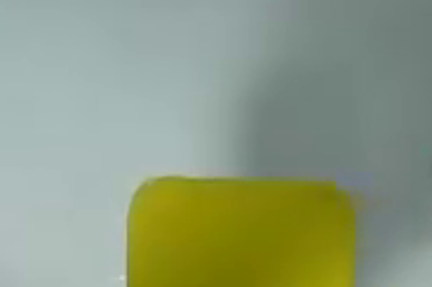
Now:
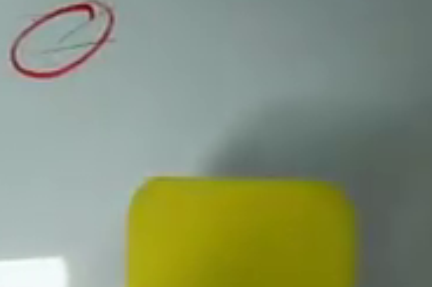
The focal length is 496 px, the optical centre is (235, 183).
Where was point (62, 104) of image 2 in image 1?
out of view
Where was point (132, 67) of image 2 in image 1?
out of view
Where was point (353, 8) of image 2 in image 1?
out of view
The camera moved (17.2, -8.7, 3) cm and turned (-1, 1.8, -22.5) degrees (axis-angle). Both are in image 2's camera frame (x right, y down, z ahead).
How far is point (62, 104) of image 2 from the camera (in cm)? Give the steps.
Same point in image 1: out of view, so can't triangulate
Estimated depth ~ 15.4 cm
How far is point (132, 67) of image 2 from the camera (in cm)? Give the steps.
Same point in image 1: out of view, so can't triangulate
Estimated depth ~ 15.3 cm
